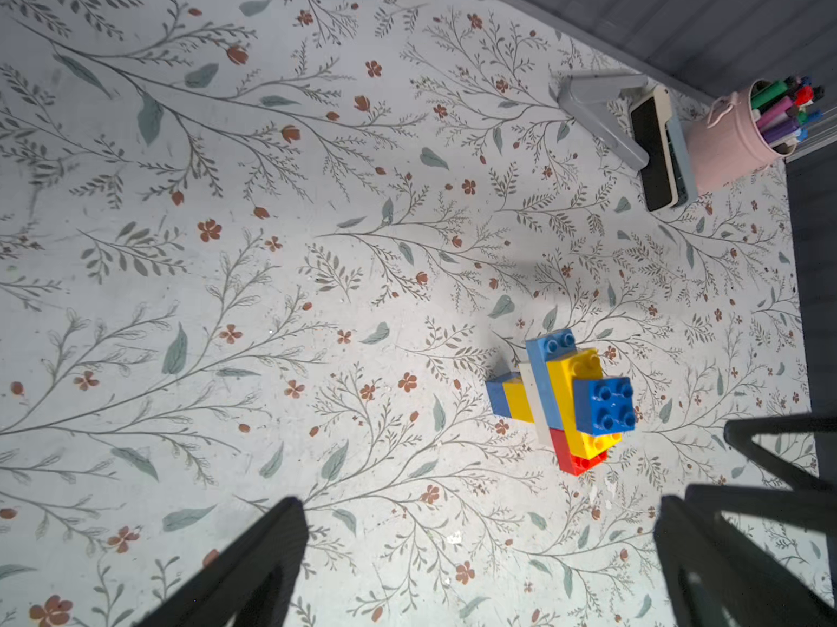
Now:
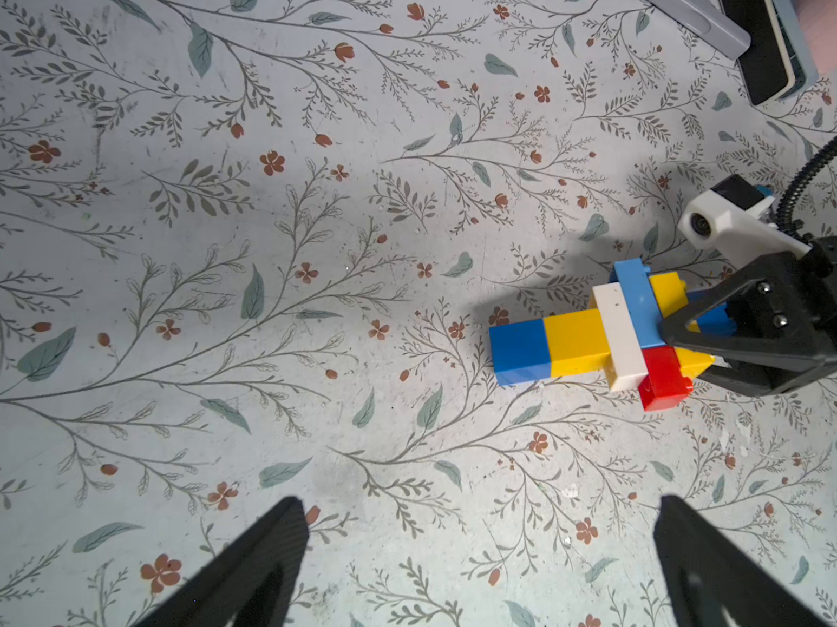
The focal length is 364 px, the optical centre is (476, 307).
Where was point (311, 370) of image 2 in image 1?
[225, 423]
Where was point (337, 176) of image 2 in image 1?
[270, 247]
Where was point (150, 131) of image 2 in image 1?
[89, 191]
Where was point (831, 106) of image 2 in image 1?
[712, 216]
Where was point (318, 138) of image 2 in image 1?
[257, 210]
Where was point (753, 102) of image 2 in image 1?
[649, 208]
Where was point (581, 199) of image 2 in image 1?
[493, 281]
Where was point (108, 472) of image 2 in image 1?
[6, 516]
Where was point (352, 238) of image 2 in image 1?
[278, 304]
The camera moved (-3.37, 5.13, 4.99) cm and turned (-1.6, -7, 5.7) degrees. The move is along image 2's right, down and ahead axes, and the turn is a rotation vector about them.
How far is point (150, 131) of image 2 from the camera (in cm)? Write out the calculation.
Same point in image 1: (89, 191)
Lens distortion: small, but non-square pixels can throw off triangulation
Depth by eye ≈ 24.4 cm
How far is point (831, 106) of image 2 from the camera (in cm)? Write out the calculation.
Same point in image 1: (712, 216)
Lens distortion: small, but non-square pixels can throw off triangulation
Depth by eye ≈ 44.6 cm
